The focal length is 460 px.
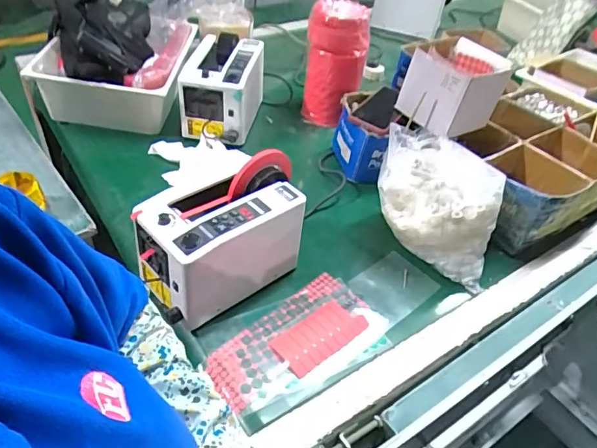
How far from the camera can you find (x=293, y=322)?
67.9cm

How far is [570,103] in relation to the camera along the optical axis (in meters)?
0.995

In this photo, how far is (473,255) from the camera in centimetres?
73.6

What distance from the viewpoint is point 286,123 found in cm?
111.0

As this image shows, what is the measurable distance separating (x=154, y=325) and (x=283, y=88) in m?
0.940

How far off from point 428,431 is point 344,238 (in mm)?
485

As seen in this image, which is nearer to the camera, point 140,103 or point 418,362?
point 418,362

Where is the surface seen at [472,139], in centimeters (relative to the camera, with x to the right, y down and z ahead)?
(32.5, -15.8, 89.3)

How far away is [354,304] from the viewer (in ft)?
2.365

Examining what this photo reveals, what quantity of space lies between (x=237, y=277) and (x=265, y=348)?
105mm

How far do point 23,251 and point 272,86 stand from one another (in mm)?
1067

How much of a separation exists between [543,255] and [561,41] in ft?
2.110

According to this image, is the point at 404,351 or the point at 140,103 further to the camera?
the point at 140,103

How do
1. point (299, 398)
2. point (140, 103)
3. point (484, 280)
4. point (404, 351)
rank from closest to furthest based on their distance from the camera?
point (299, 398) < point (404, 351) < point (484, 280) < point (140, 103)

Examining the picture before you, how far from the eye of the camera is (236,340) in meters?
0.646

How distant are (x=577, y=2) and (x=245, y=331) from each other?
3.495 ft

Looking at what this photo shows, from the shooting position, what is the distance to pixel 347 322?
0.698 meters

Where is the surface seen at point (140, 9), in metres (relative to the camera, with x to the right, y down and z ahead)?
(-0.384, -0.523, 1.111)

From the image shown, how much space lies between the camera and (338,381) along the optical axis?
2.024 ft

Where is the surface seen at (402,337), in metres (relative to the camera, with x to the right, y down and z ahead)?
(0.149, 0.165, 0.684)

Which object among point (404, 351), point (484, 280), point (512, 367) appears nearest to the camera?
point (512, 367)

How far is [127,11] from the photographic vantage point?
3.729 feet
